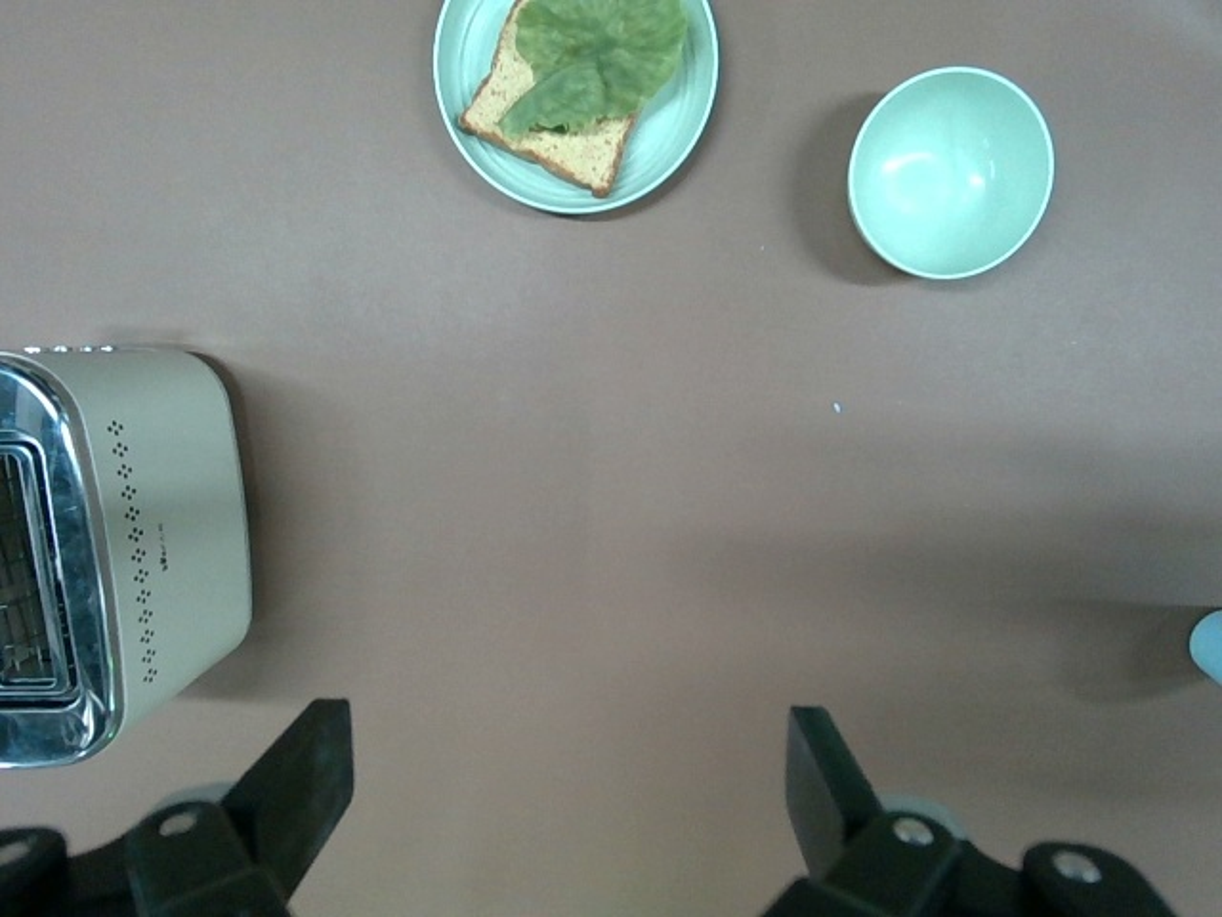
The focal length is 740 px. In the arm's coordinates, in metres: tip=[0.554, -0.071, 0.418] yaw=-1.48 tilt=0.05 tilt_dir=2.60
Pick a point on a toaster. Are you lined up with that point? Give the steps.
Toaster: at (125, 545)
Spot straight below the gripper: (620, 477)
Error right in the image ≈ -0.299 m
Error up in the image ≈ -0.016 m
Image right, in the arm's axes = (cos(yaw), sin(yaw)) = (cos(-1.48), sin(-1.48)) = (0.091, -0.996)
Image up, in the arm's axes = (-sin(yaw), cos(yaw)) = (0.996, 0.091)
Move = error right × image right + error up × image up = -0.299 × (0.091, -0.996) + (-0.016) × (0.996, 0.091) = (-0.043, 0.296) m
New position = tip + move = (0.554, -0.071) + (-0.043, 0.296) = (0.511, 0.225) m
Distance to move = √((-0.043)² + 0.296²) = 0.299 m
Lined up (within 0.02 m)? 0.299 ≥ 0.02, so no
